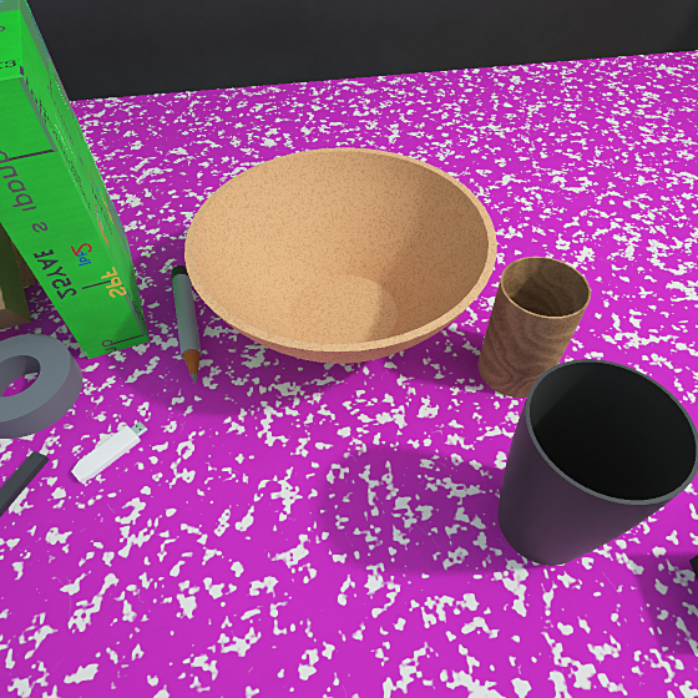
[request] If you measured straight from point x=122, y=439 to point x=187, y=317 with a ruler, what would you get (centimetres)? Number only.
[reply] 9.4
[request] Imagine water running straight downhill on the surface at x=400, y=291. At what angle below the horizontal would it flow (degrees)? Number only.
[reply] 48
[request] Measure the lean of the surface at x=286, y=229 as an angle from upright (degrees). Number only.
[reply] 37
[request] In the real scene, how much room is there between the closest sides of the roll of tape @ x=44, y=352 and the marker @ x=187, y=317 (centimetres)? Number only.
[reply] 6.5
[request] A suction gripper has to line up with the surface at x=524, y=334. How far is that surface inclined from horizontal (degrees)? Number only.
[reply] 89
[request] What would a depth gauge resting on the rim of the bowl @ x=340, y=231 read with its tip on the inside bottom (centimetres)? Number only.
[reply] 7.1
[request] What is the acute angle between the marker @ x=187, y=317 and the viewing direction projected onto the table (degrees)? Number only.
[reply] 15
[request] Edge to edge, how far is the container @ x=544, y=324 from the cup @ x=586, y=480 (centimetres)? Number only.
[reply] 4.7
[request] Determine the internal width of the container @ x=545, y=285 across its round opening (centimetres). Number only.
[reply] 4.6
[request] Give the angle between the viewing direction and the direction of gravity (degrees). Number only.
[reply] 39
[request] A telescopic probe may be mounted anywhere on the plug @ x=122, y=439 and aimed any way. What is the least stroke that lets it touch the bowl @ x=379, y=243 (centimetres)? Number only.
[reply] 8.6
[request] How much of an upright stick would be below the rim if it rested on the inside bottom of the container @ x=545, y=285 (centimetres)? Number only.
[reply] 6.7
